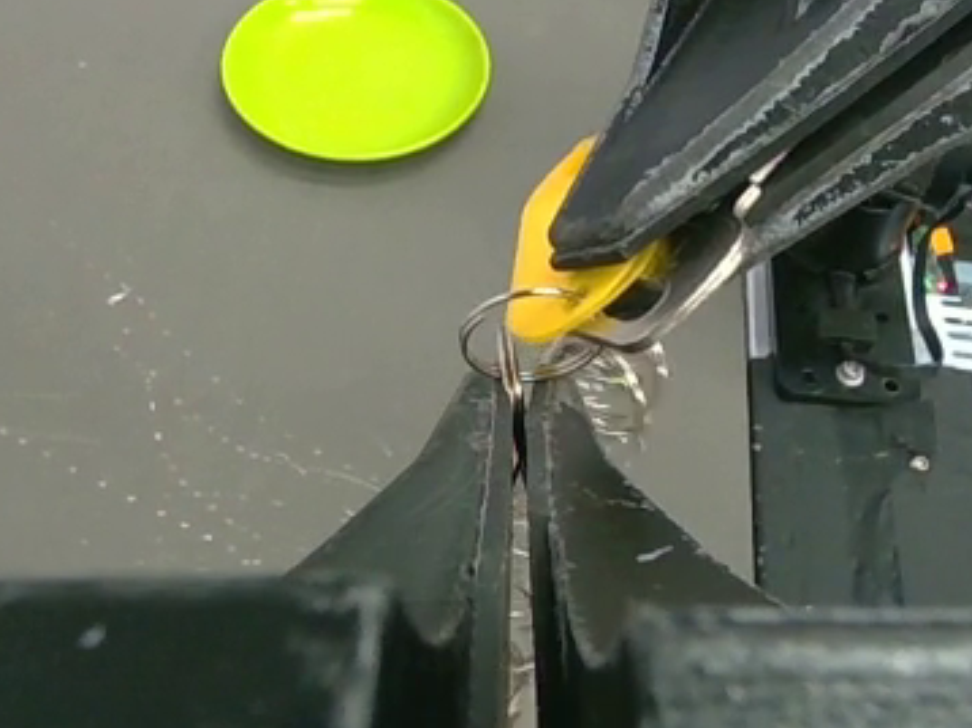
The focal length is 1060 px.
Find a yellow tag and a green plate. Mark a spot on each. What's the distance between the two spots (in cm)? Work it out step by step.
Yellow tag: at (536, 316), depth ≈ 12.8 cm
Green plate: at (348, 69), depth ≈ 61.6 cm
Gap in the image plane ≈ 15.5 cm
Depth gap = 61.6 - 12.8 = 48.8 cm
Straight-line distance = sqrt(gap in the image plane^2 + depth gap^2) = sqrt(15.5^2 + 48.8^2) = 51.2 cm
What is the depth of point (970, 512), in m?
0.48
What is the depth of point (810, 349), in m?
0.52
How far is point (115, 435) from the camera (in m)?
0.47
